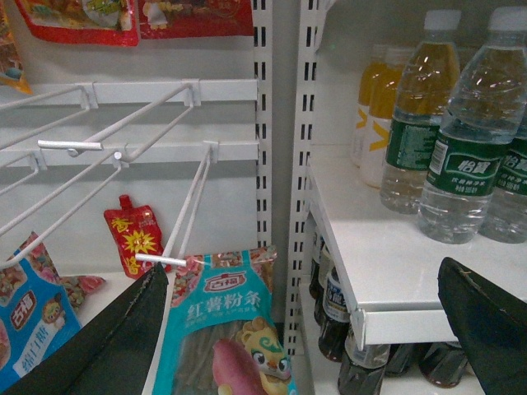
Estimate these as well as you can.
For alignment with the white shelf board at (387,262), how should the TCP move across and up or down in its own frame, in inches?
4.3 inches to the right, then 5.9 inches down.
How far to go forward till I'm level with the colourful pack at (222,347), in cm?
Roughly 22.5 centimeters.
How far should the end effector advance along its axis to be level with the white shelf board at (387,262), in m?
Roughly 0.184 meters.
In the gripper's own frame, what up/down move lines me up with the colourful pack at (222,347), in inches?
13.4 inches down.
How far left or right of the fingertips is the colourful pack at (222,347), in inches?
3.1 inches to the left.
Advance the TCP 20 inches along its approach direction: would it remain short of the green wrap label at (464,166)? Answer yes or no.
No.
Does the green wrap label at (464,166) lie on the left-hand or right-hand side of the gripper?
Right.
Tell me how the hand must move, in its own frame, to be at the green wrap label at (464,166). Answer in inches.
6.9 inches to the right, then 2.2 inches down, then 8.4 inches forward.
